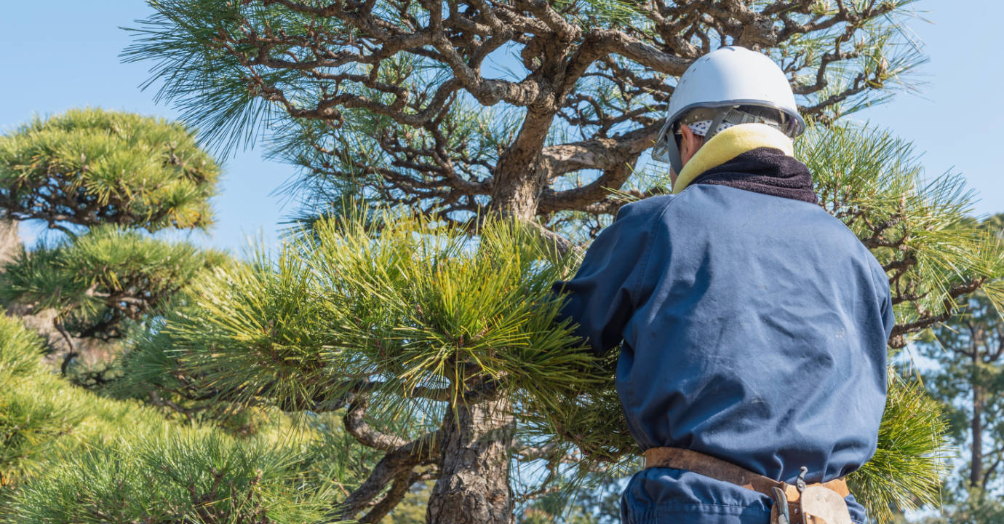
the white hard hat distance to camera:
1.61 metres
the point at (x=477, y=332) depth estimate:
1.33 metres
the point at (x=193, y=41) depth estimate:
1.82 metres
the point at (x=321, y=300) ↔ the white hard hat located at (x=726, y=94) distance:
0.82 metres
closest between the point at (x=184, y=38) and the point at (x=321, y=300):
the point at (x=321, y=300)
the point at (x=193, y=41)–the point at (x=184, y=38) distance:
0.02 metres
